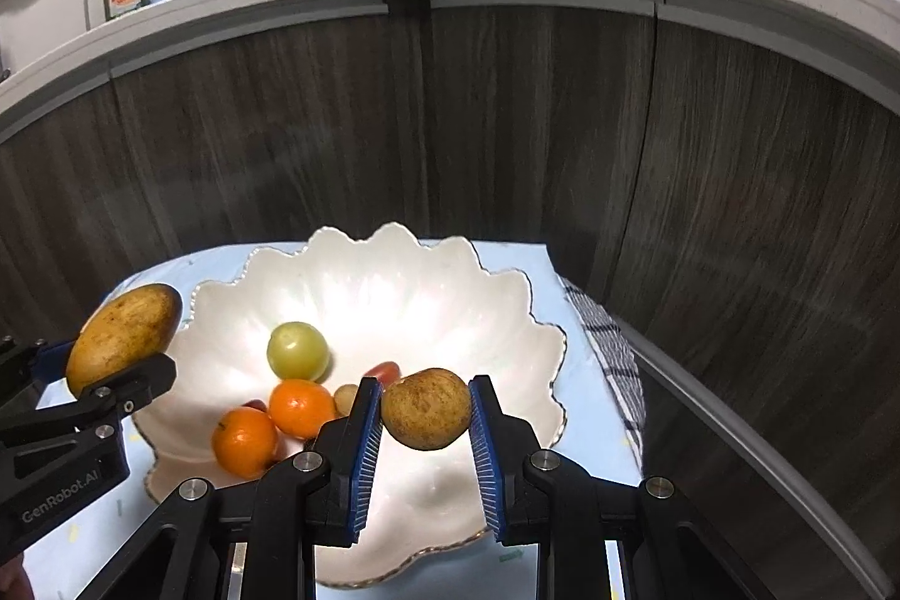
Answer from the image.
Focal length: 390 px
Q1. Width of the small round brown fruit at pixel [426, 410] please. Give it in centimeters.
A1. Around 2.6 centimeters across.

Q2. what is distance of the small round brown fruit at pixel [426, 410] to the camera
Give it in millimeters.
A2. 101 millimeters.

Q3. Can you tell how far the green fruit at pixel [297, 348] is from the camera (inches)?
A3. 10.3 inches.

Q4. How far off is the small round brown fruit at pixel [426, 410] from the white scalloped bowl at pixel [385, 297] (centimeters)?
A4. It's about 23.5 centimeters.

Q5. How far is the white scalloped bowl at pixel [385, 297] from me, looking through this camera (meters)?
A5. Roughly 0.332 meters.

